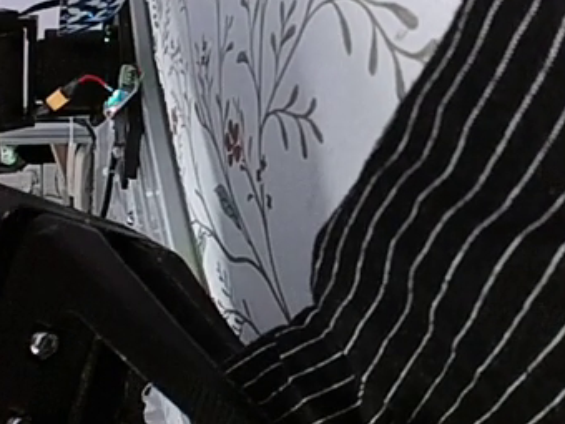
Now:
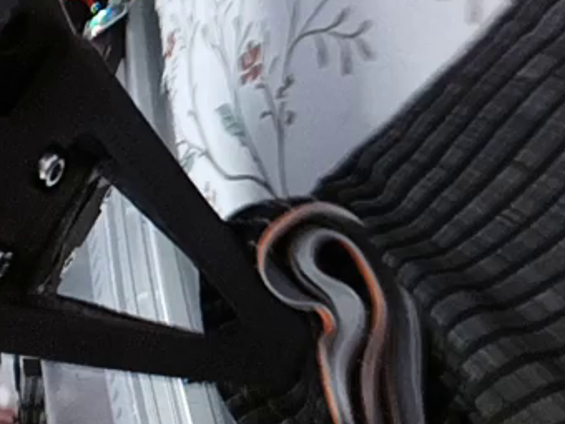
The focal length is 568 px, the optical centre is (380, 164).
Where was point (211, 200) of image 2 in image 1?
[223, 283]
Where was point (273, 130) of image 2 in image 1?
[258, 214]
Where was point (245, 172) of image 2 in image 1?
[244, 254]
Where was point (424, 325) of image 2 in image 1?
moved
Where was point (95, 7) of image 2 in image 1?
[109, 87]
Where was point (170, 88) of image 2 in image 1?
[180, 166]
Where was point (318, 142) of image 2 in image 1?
[292, 227]
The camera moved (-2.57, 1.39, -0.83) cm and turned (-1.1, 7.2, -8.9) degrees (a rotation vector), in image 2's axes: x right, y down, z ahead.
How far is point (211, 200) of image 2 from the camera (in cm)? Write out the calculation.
Same point in image 1: (223, 283)
Lens distortion: too large to triangulate
Estimated depth ≈ 19.6 cm
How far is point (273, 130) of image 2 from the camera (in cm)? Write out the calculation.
Same point in image 1: (258, 214)
Lens distortion: small
With the camera's turn undone = (258, 214) rotated by (1.1, -7.2, 8.9) degrees = (176, 179)
Shift in x = 176 − 273 = -97 px
Pixels from centre = 176 − 380 = -204 px
Depth = (focal length × move right − pixels from centre × move ahead) ÷ shift = (568 × (-2.57) − (-204) × (-0.83)) ÷ (-97) = (-1459.76 − 169.32) ÷ (-97) = -1629.08 ÷ (-97) = 16.8 cm
